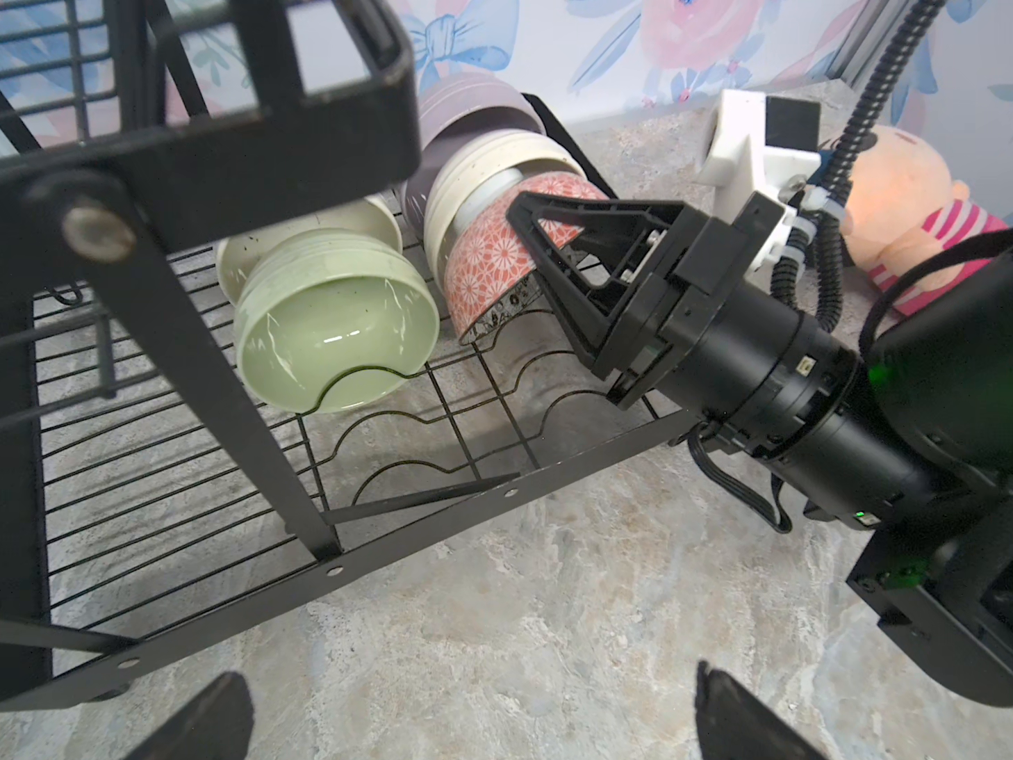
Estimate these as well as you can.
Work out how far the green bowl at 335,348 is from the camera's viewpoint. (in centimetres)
Around 29.8 centimetres.

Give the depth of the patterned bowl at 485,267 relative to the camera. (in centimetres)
23.7 centimetres from the camera.

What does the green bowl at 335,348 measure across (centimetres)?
Maybe 10.8 centimetres.

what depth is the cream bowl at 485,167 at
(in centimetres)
It's roughly 26.1 centimetres from the lens.

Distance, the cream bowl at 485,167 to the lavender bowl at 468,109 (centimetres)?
The distance is about 5.4 centimetres.

